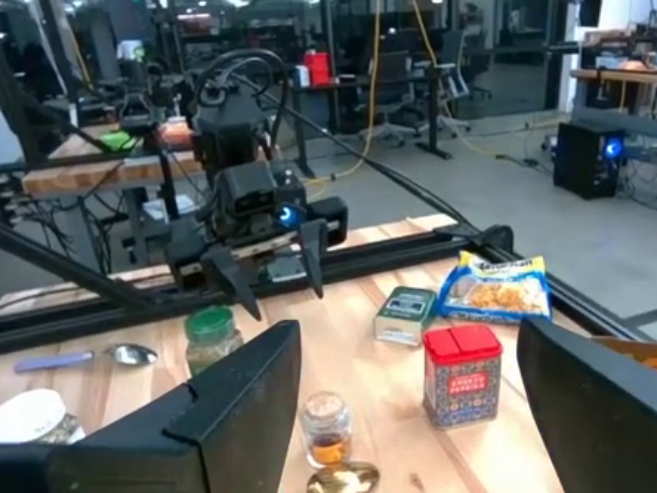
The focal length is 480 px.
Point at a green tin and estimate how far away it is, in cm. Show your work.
Pixel: (404, 313)
Endpoints: (381, 308), (425, 321)
Size in the image = √((425 − 381)² + (321 − 308)²) = 46 px
Actual size ≈ 5.7 cm
Distance = focal length × actual size ÷ size in the image = 480 × 5.7 ÷ 46 = 59.5 cm
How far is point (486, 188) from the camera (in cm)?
378.7
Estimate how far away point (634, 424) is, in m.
0.073
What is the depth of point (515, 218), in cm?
318.4
